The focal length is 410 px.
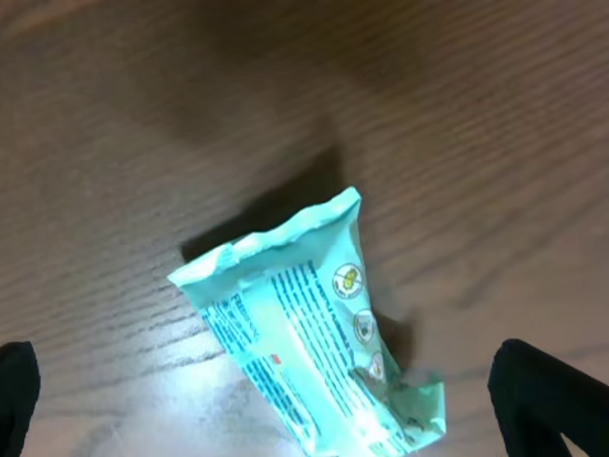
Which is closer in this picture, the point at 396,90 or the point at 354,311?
the point at 354,311

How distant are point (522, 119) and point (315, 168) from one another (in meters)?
0.09

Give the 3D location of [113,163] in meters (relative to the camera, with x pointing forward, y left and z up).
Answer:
(0.173, 0.084, 0.029)

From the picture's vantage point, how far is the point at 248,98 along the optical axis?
0.17 m

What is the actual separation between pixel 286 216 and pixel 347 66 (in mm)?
68

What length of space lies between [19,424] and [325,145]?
14.2cm

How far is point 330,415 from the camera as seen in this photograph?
15.7cm

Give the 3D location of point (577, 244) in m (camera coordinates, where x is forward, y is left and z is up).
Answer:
(0.198, -0.124, -0.007)

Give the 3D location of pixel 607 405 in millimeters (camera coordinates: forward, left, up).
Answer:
(68, -47, -27)

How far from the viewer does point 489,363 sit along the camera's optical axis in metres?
0.21

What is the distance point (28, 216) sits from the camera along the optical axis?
0.573ft

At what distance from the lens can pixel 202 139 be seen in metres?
0.17

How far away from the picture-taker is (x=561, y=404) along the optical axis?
0.249ft

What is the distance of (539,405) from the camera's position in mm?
82

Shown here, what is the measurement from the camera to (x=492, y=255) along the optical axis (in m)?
0.20

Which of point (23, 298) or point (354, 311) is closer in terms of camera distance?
point (354, 311)

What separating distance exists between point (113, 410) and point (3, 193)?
0.12 m

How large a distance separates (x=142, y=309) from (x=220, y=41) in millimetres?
124

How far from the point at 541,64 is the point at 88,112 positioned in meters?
0.19

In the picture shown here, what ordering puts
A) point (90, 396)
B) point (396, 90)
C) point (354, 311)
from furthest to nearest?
point (90, 396) > point (396, 90) > point (354, 311)

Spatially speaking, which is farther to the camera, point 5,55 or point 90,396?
point 90,396

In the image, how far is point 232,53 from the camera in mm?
168

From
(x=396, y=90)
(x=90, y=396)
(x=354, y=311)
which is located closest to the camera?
(x=354, y=311)
